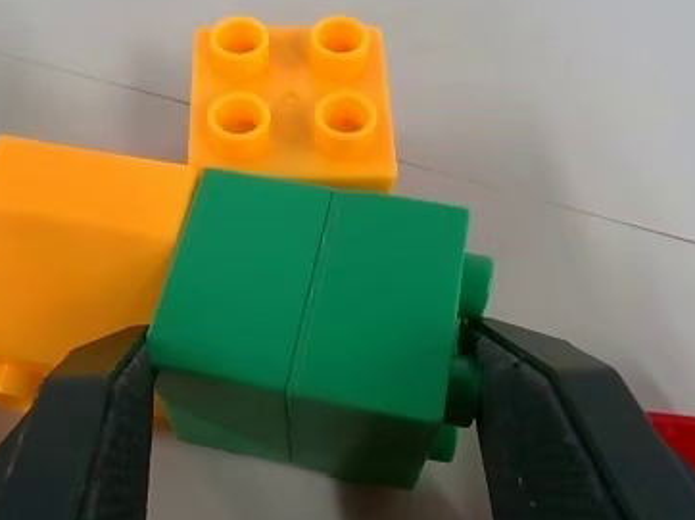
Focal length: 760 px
Say the depth of the small dark-green green block seen at (x=311, y=321). A rough figure will do. Don't use digits. Answer: Ninety-three millimetres
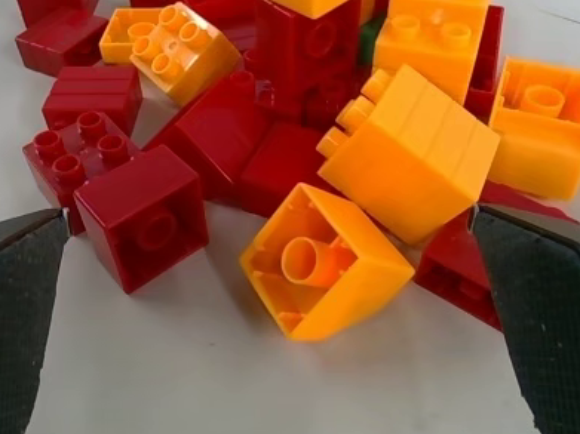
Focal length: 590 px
Say the depth of the tipped orange brick seen at (x=319, y=261). A rough figure will do. Don't use digits. Answer: One hundred forty-one millimetres
